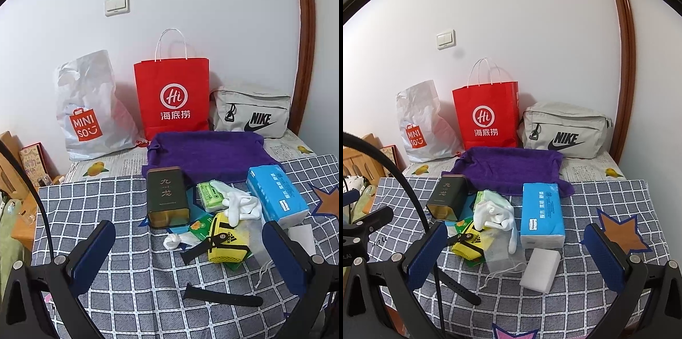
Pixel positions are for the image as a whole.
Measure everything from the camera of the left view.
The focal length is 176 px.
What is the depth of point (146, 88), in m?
0.48
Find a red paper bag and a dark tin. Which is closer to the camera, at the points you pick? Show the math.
Red paper bag: at (174, 96), depth ≈ 50.9 cm
Dark tin: at (167, 198), depth ≈ 32.7 cm
Depths: 32.7 < 50.9
Closer to the camera: dark tin
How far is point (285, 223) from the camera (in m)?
0.31
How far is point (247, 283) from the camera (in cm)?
25.1
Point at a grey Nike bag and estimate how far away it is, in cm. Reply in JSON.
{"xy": [252, 113], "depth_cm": 56.5}
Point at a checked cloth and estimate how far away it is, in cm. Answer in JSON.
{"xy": [123, 288], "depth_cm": 24.1}
